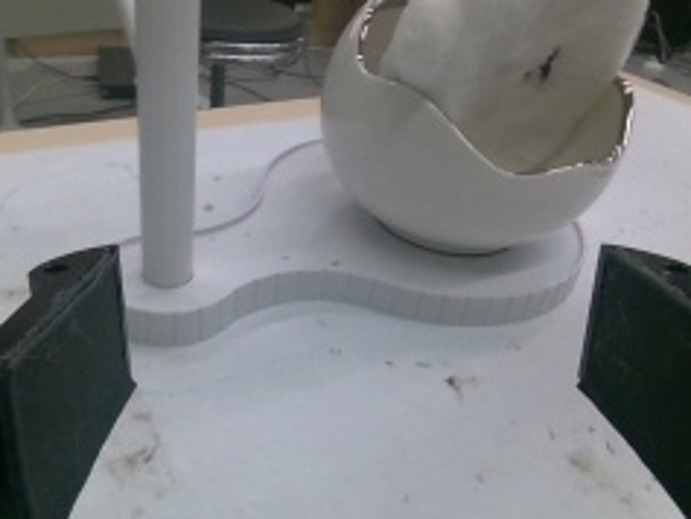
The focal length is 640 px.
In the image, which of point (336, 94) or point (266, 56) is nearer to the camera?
point (336, 94)

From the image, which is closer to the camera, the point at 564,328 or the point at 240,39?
the point at 564,328

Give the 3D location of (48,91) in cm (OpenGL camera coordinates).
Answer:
(-96.6, 54.4, -199.7)

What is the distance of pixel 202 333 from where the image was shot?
23.9 centimetres

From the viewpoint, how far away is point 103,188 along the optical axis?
0.33 m

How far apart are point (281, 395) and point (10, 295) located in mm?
117

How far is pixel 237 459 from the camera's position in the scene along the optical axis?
0.644 ft

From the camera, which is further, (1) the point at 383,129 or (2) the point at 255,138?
(2) the point at 255,138

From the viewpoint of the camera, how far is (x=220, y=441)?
0.659ft

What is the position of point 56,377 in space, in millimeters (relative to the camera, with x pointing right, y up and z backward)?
(-36, -15, -75)

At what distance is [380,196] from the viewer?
27.2cm

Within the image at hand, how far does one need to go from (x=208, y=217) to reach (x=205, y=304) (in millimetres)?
80

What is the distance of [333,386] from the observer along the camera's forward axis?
23.1 centimetres

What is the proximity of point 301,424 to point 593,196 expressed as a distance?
156mm

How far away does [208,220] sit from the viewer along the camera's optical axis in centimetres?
30.4

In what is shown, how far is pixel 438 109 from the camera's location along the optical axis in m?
0.24

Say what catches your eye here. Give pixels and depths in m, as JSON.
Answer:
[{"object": "post", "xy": [167, 103], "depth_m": 0.207}, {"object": "white egg-shaped bowl", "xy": [441, 176], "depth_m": 0.249}]

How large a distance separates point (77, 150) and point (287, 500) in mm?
255
